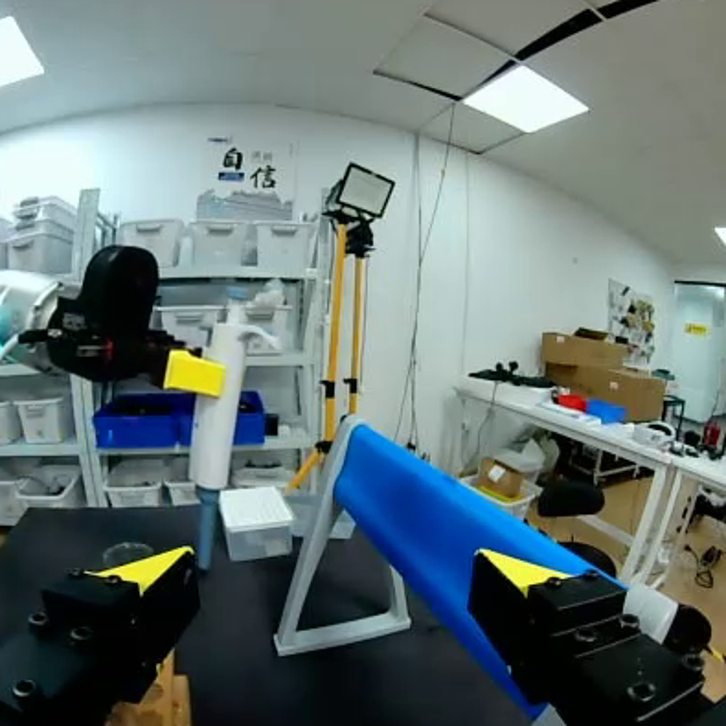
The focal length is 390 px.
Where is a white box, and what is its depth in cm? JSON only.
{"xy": [258, 517], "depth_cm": 57.4}
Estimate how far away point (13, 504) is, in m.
1.505
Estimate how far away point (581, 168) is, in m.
2.213
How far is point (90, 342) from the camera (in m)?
0.253
